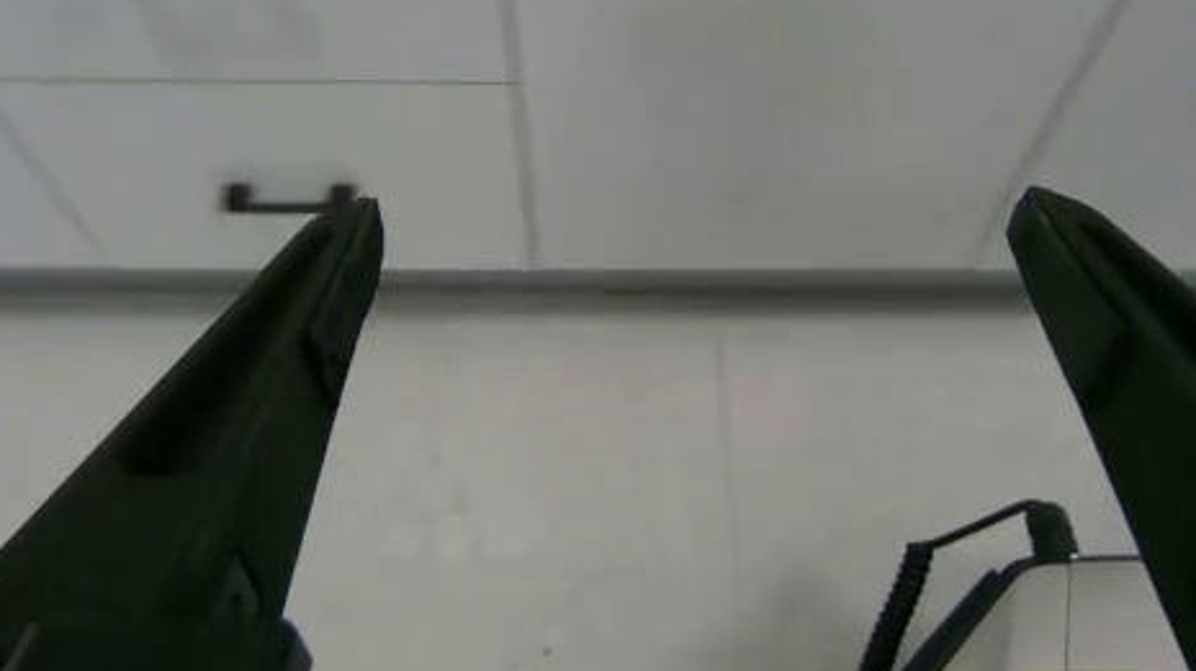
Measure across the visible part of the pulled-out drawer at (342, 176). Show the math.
Real span ~ 36.2 cm
Edge pixels: (52, 176), (515, 176)
Span in the image = 515 - 52 = 463 px
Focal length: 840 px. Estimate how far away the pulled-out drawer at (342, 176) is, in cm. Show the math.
Depth = focal length * real span / span in the image = 840 * 36.2 / 463 = 65.7 cm
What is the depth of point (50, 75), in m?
0.569
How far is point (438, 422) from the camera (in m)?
0.763
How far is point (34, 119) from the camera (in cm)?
60.2
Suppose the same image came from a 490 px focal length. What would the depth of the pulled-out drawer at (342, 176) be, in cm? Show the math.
Depth = focal length * real span / span in the image = 490 * 36.2 / 463 = 38.3 cm
